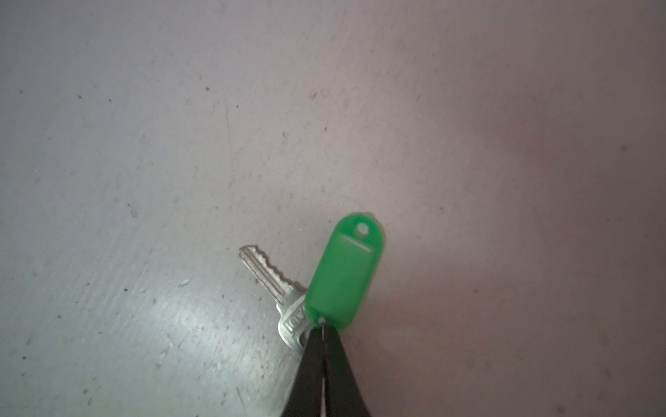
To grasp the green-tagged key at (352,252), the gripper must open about 2.2 centimetres.
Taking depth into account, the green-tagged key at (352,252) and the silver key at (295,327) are 4.2 centimetres apart.
